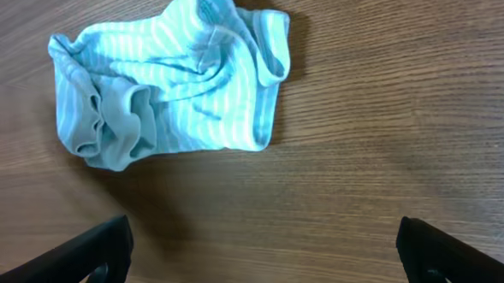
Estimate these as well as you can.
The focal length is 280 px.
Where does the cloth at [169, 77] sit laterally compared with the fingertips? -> About 7.3 cm left.
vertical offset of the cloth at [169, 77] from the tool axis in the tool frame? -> Go 2.2 cm up.
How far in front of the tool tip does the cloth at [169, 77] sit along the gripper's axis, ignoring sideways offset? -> About 12.3 cm along the axis.
